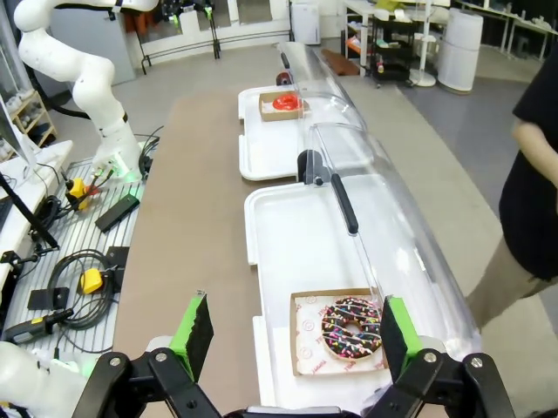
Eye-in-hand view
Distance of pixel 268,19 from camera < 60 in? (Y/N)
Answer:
N
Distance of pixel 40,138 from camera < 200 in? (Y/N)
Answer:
Y
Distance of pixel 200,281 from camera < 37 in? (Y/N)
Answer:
Y
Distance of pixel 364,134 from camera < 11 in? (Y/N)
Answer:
N
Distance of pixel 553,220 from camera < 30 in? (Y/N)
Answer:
Y
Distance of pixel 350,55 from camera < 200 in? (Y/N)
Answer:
Y
